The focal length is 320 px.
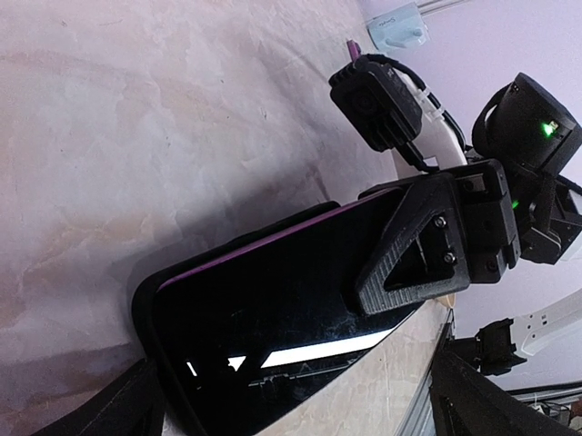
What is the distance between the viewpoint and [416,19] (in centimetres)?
47.9

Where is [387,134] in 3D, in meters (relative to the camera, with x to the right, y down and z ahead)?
(0.055, -0.048, 0.175)

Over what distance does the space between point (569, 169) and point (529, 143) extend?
55.4cm

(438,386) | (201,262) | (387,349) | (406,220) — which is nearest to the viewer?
(438,386)

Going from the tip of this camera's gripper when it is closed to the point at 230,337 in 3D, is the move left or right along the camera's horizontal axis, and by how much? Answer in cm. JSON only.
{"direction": "left", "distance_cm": 2.2}

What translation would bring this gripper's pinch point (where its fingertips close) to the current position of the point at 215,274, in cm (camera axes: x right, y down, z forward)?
(-2.7, -3.2, 1.1)

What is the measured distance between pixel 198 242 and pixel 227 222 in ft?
0.068

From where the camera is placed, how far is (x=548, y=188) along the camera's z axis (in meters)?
0.188

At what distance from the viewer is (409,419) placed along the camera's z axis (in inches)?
12.30

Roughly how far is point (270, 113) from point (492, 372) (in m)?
0.533

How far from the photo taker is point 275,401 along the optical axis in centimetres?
10.9

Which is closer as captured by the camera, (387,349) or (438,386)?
(438,386)

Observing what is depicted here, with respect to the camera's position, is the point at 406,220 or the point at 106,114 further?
the point at 406,220

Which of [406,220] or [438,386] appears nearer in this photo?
[438,386]

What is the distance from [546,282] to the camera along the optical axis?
0.564 m

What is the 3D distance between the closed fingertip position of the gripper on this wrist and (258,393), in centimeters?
2.2

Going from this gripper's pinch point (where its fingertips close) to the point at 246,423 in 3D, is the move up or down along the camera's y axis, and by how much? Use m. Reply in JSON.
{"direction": "down", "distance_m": 0.025}

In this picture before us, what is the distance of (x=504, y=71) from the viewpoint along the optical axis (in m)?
0.586

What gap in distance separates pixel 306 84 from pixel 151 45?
0.150 meters

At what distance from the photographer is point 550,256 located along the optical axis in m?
0.210

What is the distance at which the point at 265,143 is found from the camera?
7.19 inches

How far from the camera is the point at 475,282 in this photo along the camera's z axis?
16.4 cm

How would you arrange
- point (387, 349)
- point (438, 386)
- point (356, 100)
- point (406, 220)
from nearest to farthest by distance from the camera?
point (438, 386)
point (406, 220)
point (356, 100)
point (387, 349)

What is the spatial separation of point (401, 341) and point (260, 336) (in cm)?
26.6

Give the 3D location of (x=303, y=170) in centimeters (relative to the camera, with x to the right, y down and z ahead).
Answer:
(0.7, -3.2, 21.3)

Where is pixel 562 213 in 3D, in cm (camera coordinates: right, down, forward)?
(23.1, -0.4, 20.7)

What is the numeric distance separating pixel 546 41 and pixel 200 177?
85.2 cm
